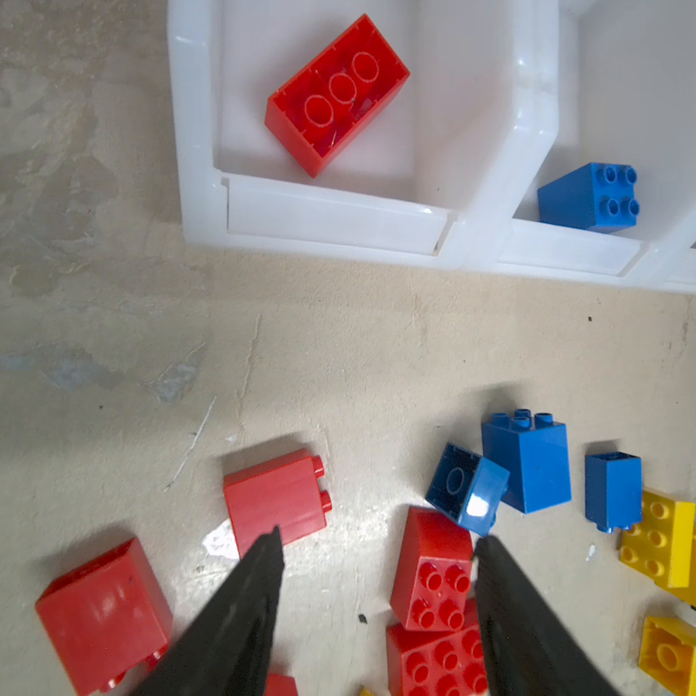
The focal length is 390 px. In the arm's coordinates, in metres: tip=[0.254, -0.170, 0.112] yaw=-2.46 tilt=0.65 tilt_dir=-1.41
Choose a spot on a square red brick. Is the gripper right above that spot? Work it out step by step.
Square red brick: pixel (274, 497)
Where the gripper would land: (308, 477)
Gap right in the image ~ -0.015 m
Gap up in the image ~ -0.007 m
Image right, in the arm's axes = (cos(yaw), sin(yaw)) = (cos(-2.46), sin(-2.46)) = (-0.777, -0.630)
Image up, in the arm's axes = (-sin(yaw), cos(yaw)) = (0.630, -0.777)
Move = gap right * image right + gap up * image up = -0.015 * (-0.777, -0.630) + (-0.007) * (0.630, -0.777) = (0.007, 0.015) m
Goal = tip + move = (0.254, -0.170) + (0.007, 0.015) = (0.261, -0.155) m
Distance to move = sqrt(0.007**2 + 0.015**2) = 0.017 m
Lined up (within 0.02 m)? 0.017 < 0.02, so yes
